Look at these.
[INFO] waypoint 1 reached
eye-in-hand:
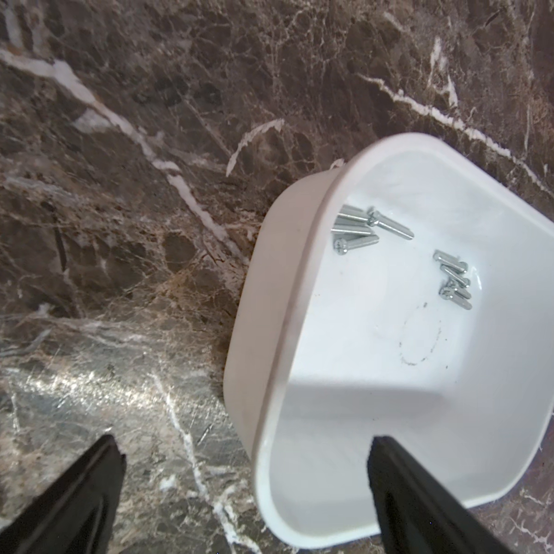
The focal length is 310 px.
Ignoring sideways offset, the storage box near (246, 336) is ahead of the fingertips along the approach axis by 0.054 metres.
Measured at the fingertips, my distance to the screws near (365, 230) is 0.144 metres.
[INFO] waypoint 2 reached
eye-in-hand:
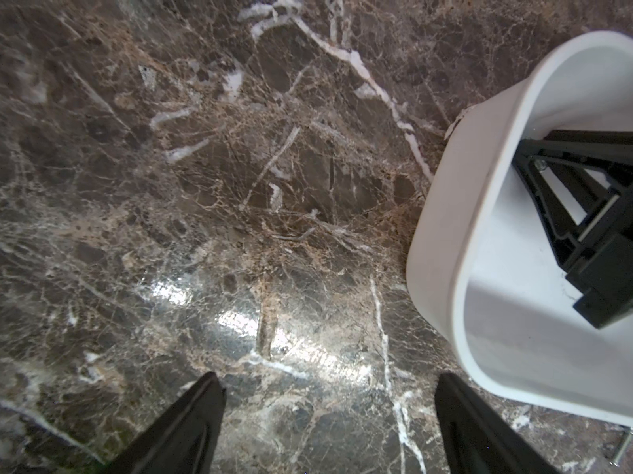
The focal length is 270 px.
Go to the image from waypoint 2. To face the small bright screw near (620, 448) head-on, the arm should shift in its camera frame down.
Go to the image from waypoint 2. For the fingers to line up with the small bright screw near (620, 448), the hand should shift 0.295 metres to the right.
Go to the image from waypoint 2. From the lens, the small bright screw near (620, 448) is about 0.269 metres away.
